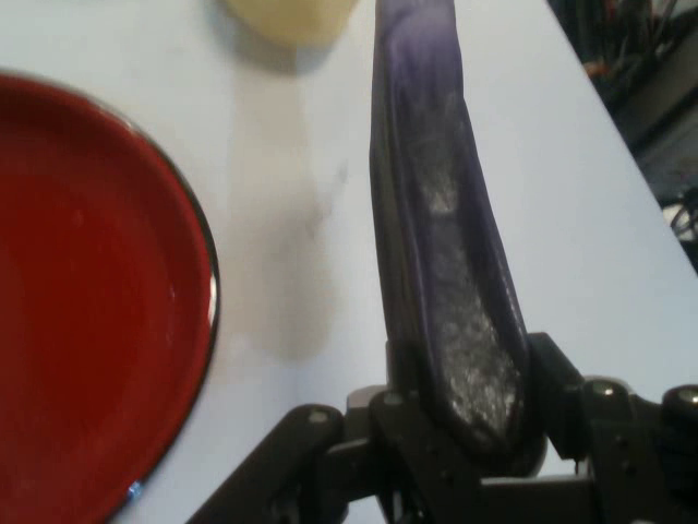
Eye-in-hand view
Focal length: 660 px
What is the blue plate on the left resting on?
The plate is red; it's on a white surface.

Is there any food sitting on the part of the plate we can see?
No, the visible part of the plate is empty.

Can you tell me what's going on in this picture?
A black gripper is holding a long dark purple object that looks like an eggplant above a white surface, with a red plate to the left and part of a pale yellow object at the top.

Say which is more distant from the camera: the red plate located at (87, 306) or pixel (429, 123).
red plate located at (87, 306)

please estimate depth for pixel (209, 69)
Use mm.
374

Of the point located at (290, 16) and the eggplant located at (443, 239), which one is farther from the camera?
point located at (290, 16)

